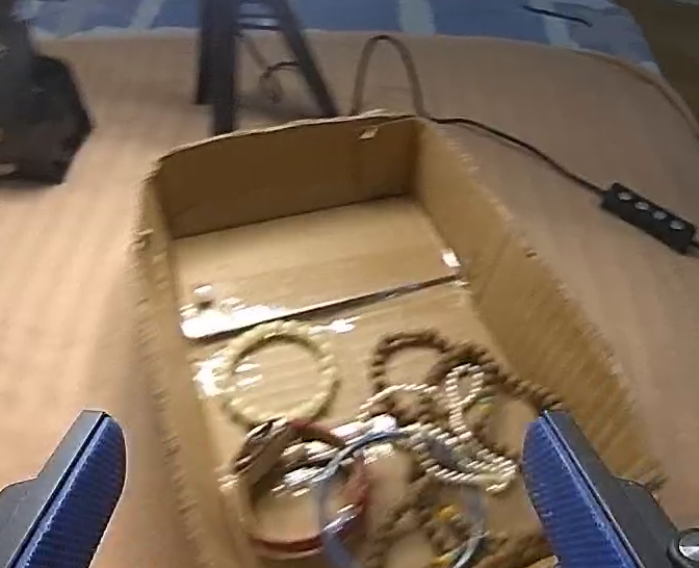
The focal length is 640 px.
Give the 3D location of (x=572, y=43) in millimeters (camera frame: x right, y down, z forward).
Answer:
(230, -243, 594)

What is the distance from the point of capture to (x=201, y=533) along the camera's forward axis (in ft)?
0.662

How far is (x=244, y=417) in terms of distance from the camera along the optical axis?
0.296 m

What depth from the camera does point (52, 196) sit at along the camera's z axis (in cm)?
39.9

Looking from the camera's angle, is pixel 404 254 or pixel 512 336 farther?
pixel 404 254

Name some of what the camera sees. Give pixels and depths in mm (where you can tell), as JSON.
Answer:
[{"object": "pale bead bracelet", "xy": [281, 380]}, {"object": "open cardboard box", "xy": [296, 172], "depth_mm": 371}]

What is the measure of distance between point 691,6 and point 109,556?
1883mm

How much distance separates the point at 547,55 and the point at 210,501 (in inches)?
19.61

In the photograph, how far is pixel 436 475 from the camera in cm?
26.5

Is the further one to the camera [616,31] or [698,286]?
[616,31]

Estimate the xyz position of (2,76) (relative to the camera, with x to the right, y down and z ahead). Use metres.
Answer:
(-0.222, -0.131, 0.352)

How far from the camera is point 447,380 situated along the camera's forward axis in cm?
31.5

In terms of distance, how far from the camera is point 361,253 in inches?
14.46

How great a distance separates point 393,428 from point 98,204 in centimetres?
24.3

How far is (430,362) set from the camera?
0.323m

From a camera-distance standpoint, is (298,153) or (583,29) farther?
(583,29)

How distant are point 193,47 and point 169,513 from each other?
41.8cm

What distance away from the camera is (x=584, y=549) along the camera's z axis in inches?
3.36
